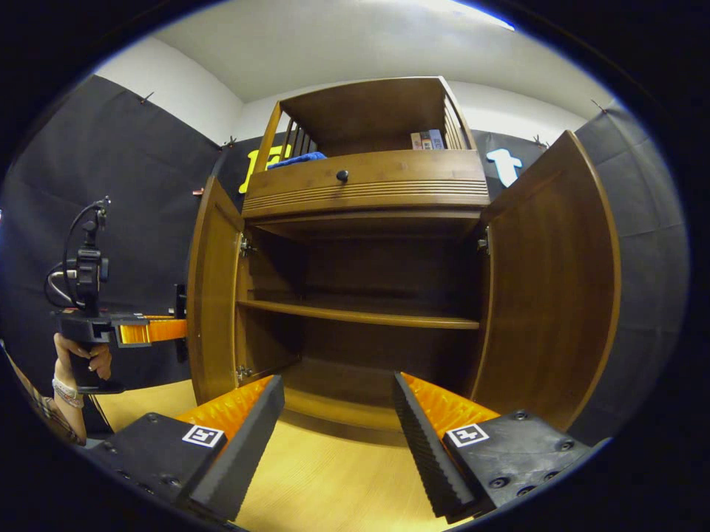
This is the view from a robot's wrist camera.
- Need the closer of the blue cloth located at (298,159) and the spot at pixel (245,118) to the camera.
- The blue cloth located at (298,159).
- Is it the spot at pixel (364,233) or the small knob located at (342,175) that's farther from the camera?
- The spot at pixel (364,233).
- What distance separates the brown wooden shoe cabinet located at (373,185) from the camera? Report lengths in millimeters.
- 451 millimeters, roughly.
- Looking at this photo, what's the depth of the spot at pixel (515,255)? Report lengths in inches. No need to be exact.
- Close to 10 inches.
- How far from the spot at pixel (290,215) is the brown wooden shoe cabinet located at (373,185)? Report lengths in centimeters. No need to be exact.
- Around 20 centimeters, point to point.
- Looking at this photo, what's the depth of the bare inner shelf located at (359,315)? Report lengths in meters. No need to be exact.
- Maybe 0.44 meters.
